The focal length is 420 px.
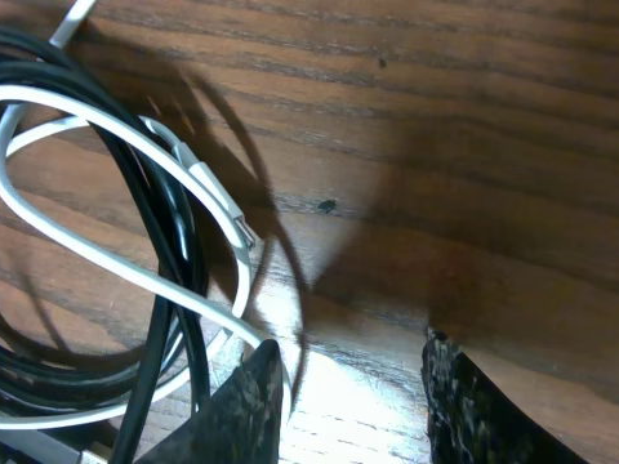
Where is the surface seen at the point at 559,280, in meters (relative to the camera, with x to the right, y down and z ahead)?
(0.059, 0.011, 0.094)

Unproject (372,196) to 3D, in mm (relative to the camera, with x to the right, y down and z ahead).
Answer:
(15, -9, 101)

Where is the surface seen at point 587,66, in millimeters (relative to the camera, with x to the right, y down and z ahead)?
(60, -36, 85)

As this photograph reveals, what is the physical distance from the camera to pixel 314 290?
0.11 m

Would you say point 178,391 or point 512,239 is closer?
point 512,239

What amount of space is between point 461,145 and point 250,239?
0.06 m

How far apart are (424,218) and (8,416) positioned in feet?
0.42

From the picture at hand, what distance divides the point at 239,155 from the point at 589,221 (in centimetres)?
8.5

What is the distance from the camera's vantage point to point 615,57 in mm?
84

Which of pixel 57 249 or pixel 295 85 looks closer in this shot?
pixel 295 85

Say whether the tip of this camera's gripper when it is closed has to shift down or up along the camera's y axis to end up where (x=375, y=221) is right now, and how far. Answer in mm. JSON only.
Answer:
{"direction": "up", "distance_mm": 37}

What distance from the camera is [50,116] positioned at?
0.389 feet

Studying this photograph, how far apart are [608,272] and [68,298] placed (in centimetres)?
14.4

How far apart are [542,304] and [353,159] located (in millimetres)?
57

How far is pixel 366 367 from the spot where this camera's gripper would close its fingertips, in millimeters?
16

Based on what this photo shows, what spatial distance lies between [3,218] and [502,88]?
141 millimetres

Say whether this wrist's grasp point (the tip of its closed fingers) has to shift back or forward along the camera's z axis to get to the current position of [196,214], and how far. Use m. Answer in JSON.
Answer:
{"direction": "forward", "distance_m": 0.018}

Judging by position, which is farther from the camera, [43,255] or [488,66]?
[43,255]

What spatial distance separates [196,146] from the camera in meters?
0.11

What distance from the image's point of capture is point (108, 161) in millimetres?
117

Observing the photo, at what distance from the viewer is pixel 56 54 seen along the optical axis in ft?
0.34

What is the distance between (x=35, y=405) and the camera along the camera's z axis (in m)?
0.13

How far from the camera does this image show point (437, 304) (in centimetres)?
10.1

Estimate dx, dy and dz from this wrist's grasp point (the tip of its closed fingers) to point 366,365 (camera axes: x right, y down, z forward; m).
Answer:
(0.008, 0.000, 0.014)

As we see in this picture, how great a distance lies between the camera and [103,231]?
4.77 inches
